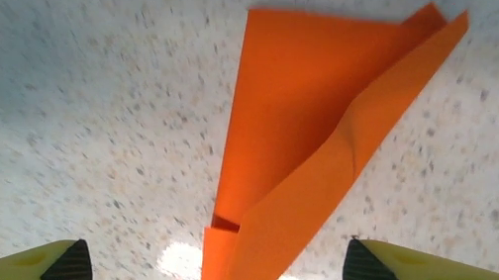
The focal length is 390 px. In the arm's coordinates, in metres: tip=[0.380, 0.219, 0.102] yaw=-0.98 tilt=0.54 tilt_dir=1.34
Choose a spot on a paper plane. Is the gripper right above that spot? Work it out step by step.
Paper plane: pixel (309, 132)
Spot straight below the gripper: (291, 178)
Offset right in the image ≈ 0.008 m
Offset up in the image ≈ 0.021 m
Image right, in the arm's axes = (cos(yaw), sin(yaw)) = (cos(-0.98), sin(-0.98)) = (0.557, -0.830)
Image up, in the arm's axes = (-sin(yaw), cos(yaw)) = (0.830, 0.557)
Move = offset right × image right + offset up × image up = 0.008 × (0.557, -0.830) + 0.021 × (0.830, 0.557) = (0.022, 0.005) m
New position = tip + move = (0.380, 0.219) + (0.022, 0.005) = (0.402, 0.224) m
Length of the move = √(0.022² + 0.005²) = 0.023 m
Lined up (within 0.02 m)? 0.023 ≥ 0.02, so no
